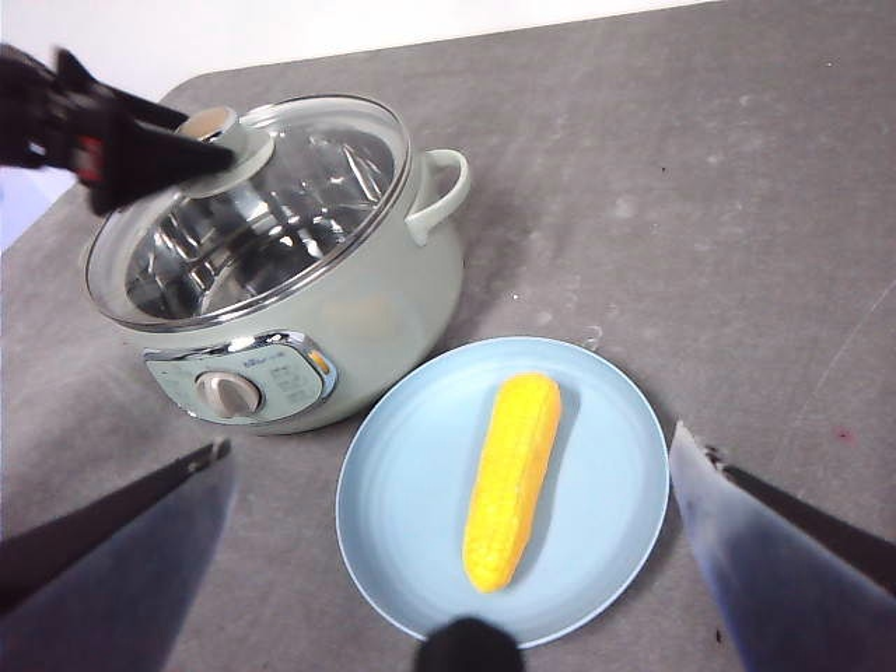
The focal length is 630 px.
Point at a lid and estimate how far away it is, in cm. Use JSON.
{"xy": [219, 245], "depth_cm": 51.9}
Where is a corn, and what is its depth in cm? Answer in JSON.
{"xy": [521, 434], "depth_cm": 36.6}
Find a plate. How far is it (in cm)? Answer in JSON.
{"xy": [412, 461], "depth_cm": 41.7}
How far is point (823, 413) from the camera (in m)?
0.36
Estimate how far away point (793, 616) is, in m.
0.10
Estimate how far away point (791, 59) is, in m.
0.58
